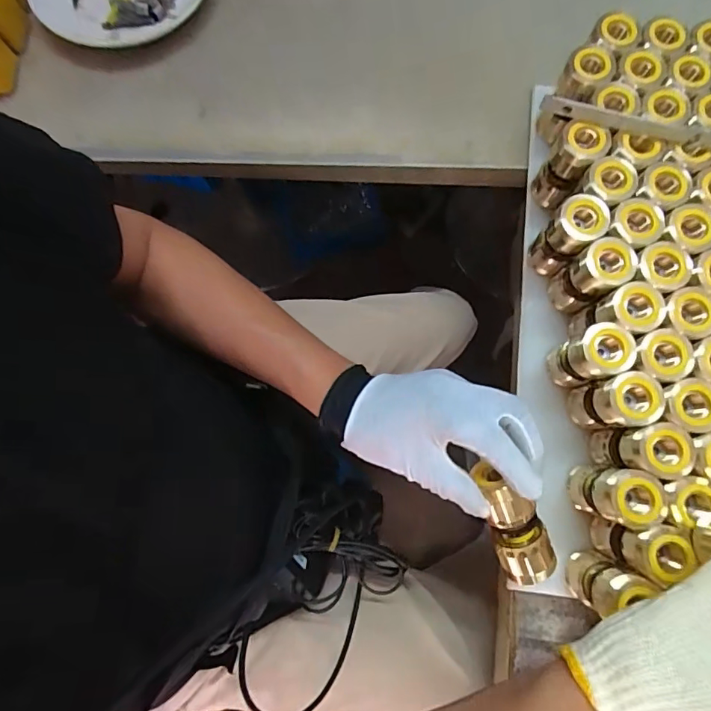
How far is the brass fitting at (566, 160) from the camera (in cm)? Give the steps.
Edges: (595, 123), (546, 210)
Real size ≈ 9.3 cm
Size in the image = √((595 - 546)² + (210 - 123)²) = 100 px
Focal length ≈ 480 px
Distance from the camera = focal length × real size / size in the image = 480 × 9.3 / 100 = 44.6 cm
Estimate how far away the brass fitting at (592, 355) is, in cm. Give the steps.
Edges: (548, 371), (634, 339)
Real size ≈ 7.9 cm
Size in the image = √((634 - 548)² + (371 - 339)²) = 92 px
Distance from the camera = focal length × real size / size in the image = 480 × 7.9 / 92 = 41.2 cm
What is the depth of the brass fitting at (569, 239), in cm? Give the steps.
Edges: (528, 263), (606, 204)
Real size ≈ 8.8 cm
Size in the image = √((606 - 528)² + (263 - 204)²) = 98 px
Distance from the camera = focal length × real size / size in the image = 480 × 8.8 / 98 = 43.1 cm
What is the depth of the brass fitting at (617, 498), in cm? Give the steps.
Edges: (569, 476), (668, 511)
Real size ≈ 8.5 cm
Size in the image = √((668 - 569)² + (511 - 476)²) = 105 px
Distance from the camera = focal length × real size / size in the image = 480 × 8.5 / 105 = 38.9 cm
